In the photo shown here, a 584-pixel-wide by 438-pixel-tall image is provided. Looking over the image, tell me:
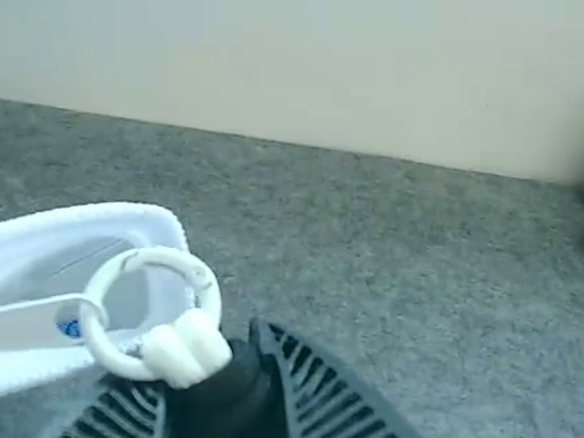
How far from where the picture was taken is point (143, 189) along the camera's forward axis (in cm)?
40.1

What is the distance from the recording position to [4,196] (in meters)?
0.370

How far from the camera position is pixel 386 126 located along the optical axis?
1.641ft

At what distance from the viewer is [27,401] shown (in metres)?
0.276

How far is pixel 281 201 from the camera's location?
16.65 inches

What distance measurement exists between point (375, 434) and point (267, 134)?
41.9cm

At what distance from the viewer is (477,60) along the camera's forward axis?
0.465 m

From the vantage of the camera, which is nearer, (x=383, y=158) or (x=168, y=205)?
(x=168, y=205)

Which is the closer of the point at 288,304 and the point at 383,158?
the point at 288,304

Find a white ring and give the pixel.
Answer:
(153, 298)

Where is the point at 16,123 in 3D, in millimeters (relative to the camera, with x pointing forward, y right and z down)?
(427, -195, -67)

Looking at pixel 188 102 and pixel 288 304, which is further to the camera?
pixel 188 102

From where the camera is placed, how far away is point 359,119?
1.622ft

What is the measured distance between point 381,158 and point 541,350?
19.5cm

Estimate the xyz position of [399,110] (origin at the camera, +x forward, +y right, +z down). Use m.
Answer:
(0.491, 0.087, -0.088)

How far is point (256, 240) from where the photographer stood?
1.270 ft

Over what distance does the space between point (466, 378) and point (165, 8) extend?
314mm

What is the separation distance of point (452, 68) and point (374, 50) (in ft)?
0.209
